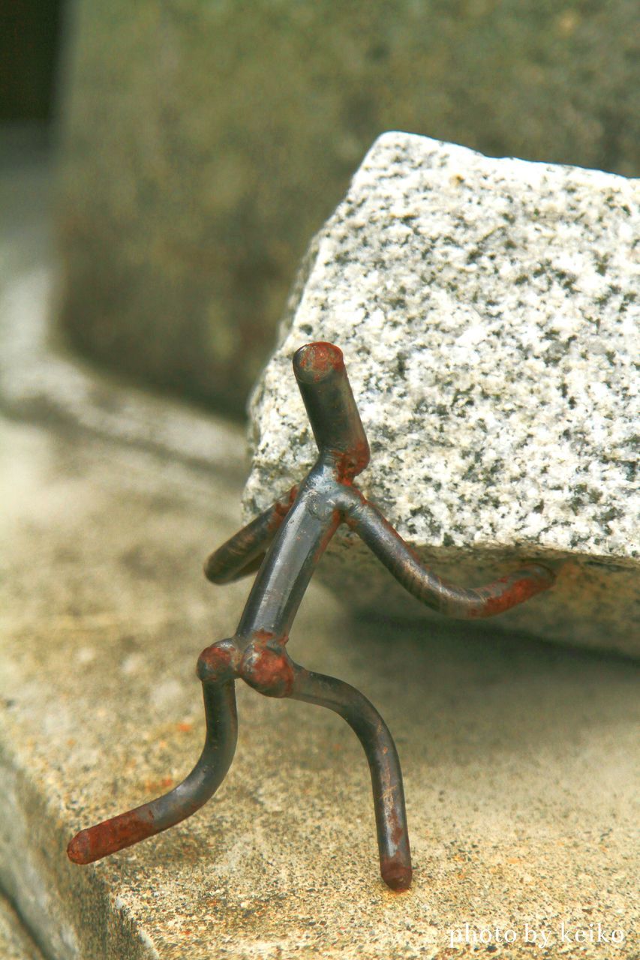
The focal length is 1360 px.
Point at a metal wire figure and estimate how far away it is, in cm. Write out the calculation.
Location: (274, 616)
Opposite edges: (129, 846), (341, 350)
Span in the image = sqrt((341 - 129)^2 + (846 - 350)^2) = 539 px
True span ≈ 10.5 cm
Depth = focal length * true span / span in the image = 1360 * 10.5 / 539 = 26.5 cm
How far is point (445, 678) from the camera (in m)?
0.334
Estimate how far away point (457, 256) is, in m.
0.285
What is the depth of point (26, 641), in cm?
35.7
